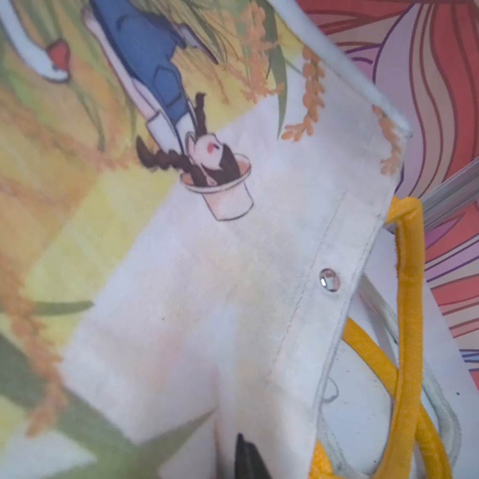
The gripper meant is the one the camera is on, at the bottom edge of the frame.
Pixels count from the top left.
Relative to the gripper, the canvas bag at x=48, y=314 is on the left.
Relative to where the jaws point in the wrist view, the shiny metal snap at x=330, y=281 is 0.03 m up.
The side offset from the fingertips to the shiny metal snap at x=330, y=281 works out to 0.05 m right.
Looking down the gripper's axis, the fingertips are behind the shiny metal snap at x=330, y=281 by 0.06 m.
